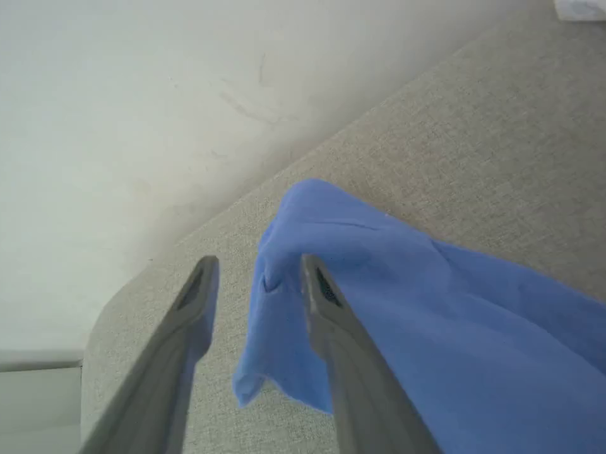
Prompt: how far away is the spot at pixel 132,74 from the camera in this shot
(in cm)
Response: 23.7

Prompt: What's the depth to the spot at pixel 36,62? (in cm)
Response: 20.5

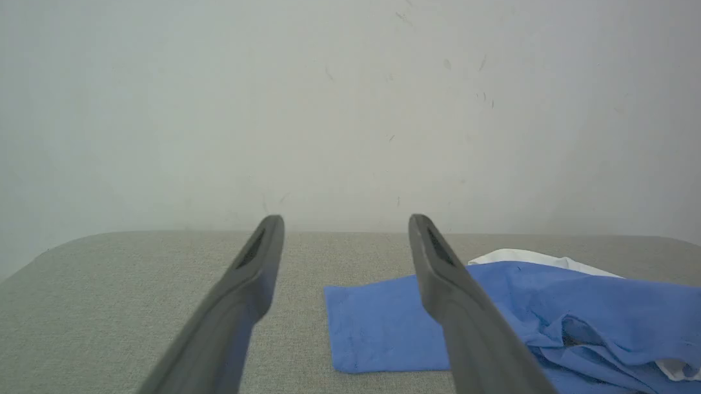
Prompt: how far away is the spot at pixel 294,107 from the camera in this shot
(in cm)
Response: 55.6

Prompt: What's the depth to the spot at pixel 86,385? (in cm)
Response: 24.5

